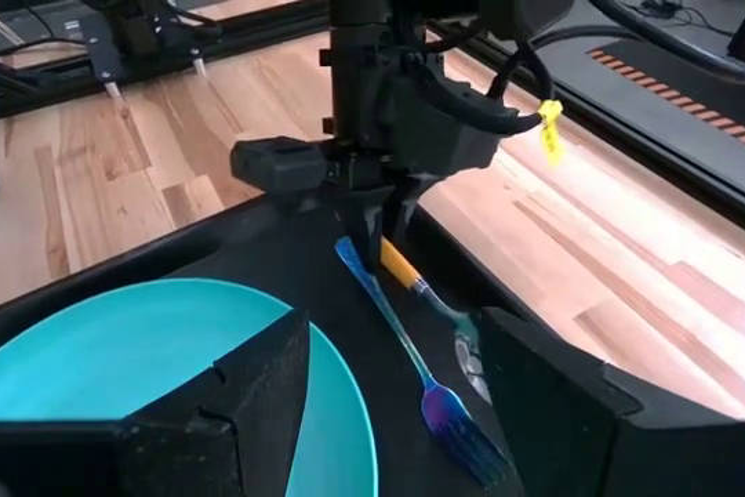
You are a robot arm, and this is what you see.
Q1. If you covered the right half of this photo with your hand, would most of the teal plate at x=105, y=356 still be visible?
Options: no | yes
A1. yes

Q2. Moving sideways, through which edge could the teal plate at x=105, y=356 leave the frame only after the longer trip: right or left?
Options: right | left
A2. right

